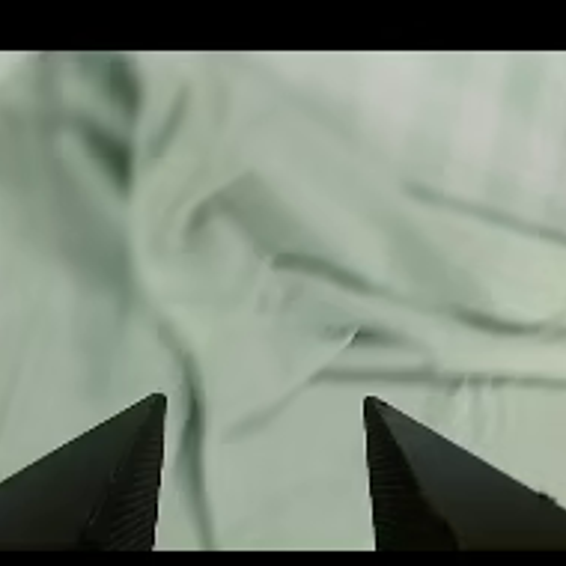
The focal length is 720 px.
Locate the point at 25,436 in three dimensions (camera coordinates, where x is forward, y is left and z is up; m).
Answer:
(0.262, 0.095, -0.057)

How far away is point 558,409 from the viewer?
1.745ft

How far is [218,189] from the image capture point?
0.302 metres

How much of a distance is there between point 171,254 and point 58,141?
0.208ft

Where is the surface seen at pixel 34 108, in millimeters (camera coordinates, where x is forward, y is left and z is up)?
(247, 85, 60)

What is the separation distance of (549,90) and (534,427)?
23.2 cm

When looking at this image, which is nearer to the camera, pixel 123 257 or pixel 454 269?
pixel 123 257

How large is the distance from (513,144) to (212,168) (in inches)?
8.89

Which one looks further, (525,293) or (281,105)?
(525,293)

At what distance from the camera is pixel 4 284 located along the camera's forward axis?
0.815 feet

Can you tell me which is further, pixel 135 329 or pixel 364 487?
pixel 364 487

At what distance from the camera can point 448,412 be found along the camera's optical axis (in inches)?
17.26

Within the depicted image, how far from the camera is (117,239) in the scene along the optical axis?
0.275 metres

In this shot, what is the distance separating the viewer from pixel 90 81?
259mm

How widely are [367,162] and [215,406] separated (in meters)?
0.142

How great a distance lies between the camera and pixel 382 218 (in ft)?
1.223

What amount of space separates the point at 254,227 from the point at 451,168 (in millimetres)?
143

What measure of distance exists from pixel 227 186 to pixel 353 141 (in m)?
0.078

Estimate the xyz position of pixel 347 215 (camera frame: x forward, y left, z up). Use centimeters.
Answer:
(35.5, -3.2, 3.3)

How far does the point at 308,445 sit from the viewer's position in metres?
0.362

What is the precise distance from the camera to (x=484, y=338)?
451mm
